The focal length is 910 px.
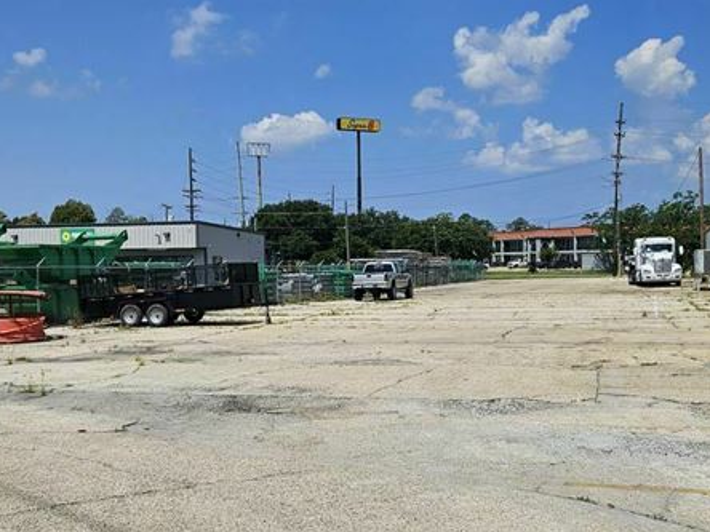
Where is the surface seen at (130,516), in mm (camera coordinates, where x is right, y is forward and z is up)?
(-1544, 6197, -1729)

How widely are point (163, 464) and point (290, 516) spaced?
220 cm

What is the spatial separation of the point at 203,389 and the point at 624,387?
5996 millimetres

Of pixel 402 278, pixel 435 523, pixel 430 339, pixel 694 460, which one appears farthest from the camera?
pixel 402 278

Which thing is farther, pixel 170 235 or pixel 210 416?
pixel 170 235

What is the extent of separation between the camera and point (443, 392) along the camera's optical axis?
12.4 metres

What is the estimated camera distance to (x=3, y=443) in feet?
29.6

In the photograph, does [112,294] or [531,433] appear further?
[112,294]

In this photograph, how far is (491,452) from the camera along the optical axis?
837cm

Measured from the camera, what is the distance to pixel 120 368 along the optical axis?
53.4ft

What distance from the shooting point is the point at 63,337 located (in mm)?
23914

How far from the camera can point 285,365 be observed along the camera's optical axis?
1635cm

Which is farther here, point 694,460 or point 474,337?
point 474,337

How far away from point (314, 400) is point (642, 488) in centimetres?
564

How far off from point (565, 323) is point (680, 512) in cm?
1978

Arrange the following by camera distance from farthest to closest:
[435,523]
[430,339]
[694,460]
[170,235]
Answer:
[170,235]
[430,339]
[694,460]
[435,523]

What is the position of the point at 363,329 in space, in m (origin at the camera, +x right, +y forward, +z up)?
(0.24, 25.30, -1.80)

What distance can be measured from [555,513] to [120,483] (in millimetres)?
3401

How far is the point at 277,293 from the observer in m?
45.2

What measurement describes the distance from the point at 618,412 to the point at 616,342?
362 inches

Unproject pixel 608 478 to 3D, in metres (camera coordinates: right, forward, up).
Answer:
(2.04, 7.29, -1.72)

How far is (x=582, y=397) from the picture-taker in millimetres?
11781

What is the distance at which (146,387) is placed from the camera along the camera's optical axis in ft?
44.5
